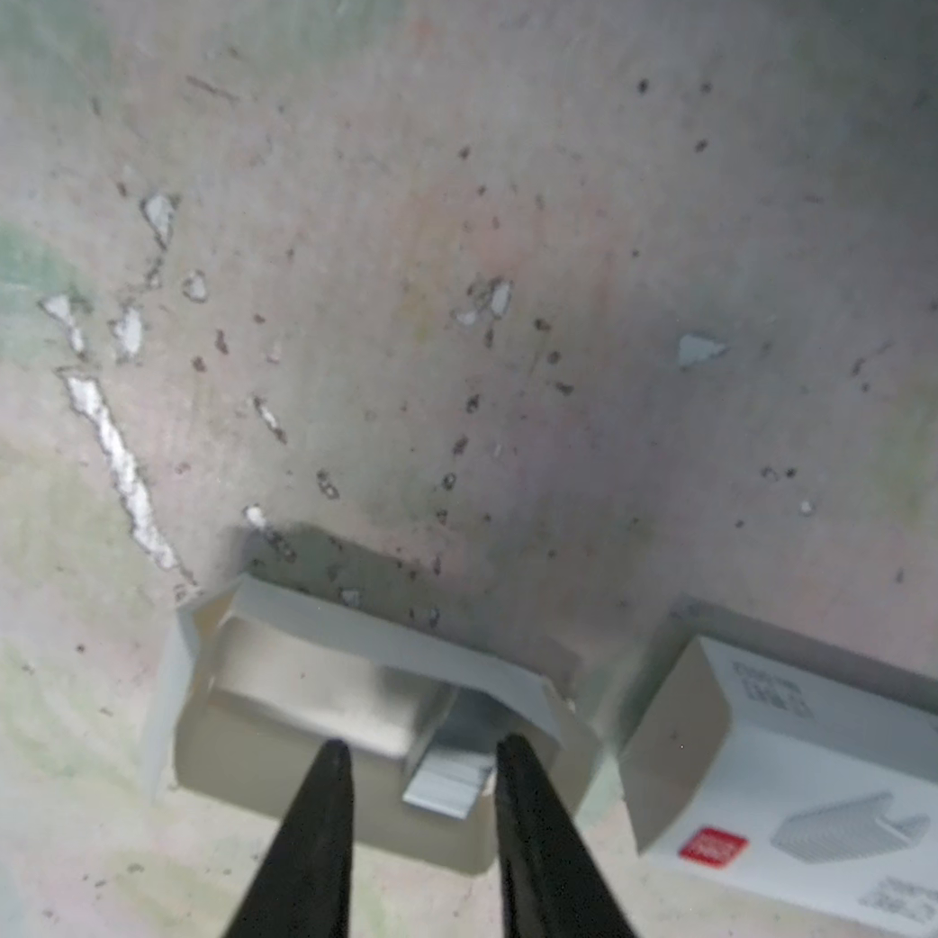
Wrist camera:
Q: In an upside-down mirrored copy of this picture, flipped only top to bottom, which half holds the white sleeve located at <828, 801>: right or left?
A: Right
Q: After exchanging the two side halves of this picture, would the left half contain the white sleeve located at <828, 801>?
A: Yes
